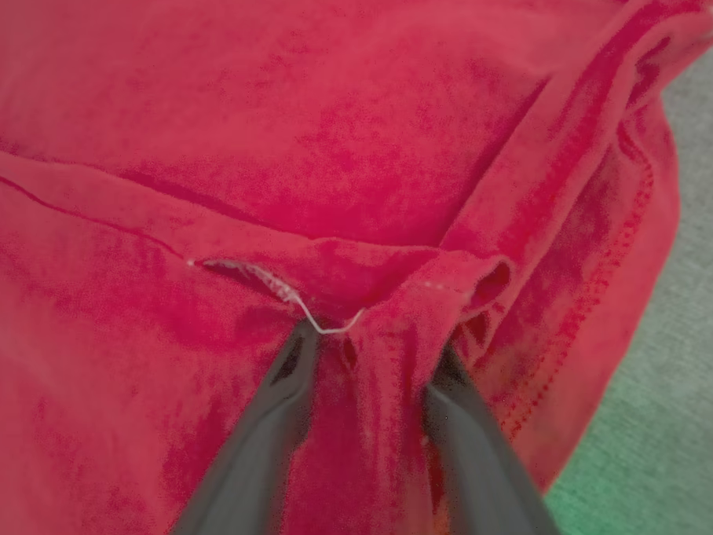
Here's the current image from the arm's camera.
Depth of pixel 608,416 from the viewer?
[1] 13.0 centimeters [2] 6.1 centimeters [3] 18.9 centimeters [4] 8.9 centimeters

[4]

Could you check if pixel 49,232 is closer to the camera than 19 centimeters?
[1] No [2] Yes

[2]

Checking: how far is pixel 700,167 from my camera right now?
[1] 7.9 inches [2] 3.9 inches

[2]

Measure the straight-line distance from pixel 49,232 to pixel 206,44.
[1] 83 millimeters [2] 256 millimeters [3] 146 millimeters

[1]

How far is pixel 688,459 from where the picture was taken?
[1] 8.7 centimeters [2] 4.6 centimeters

[1]

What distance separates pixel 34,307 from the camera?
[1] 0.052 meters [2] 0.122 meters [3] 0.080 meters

[2]

